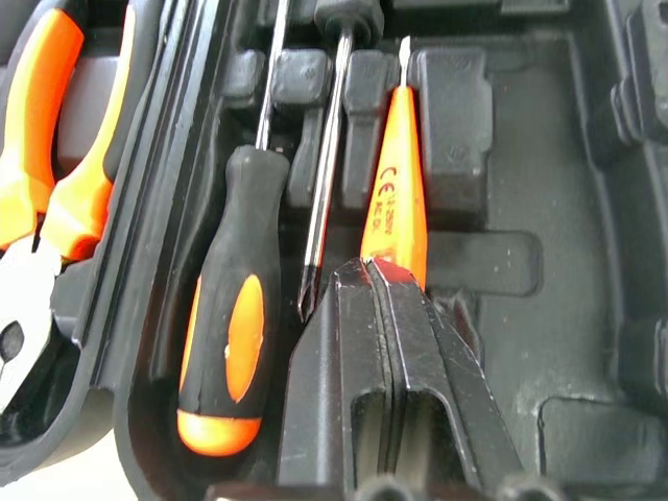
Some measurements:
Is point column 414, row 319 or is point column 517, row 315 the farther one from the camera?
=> Point column 517, row 315, by depth.
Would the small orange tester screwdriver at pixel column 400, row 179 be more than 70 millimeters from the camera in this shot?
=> Yes
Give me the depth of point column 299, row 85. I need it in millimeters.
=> 125 millimeters.
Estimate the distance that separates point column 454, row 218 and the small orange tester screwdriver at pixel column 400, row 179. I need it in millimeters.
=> roughly 20 millimeters
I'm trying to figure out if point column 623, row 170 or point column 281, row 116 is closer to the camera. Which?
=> That would be point column 623, row 170.
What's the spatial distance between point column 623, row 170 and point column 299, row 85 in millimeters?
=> 95 millimeters
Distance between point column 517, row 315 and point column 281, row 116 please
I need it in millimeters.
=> The distance is about 93 millimeters.
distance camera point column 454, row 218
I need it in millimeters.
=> About 117 millimeters from the camera.
